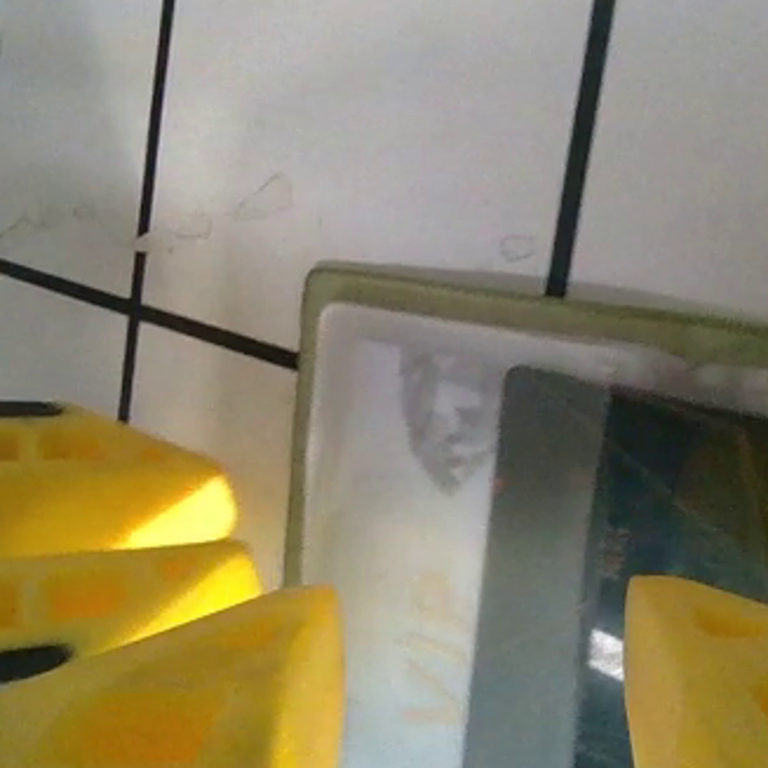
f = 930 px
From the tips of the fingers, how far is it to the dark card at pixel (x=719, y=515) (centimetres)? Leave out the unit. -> 4.9
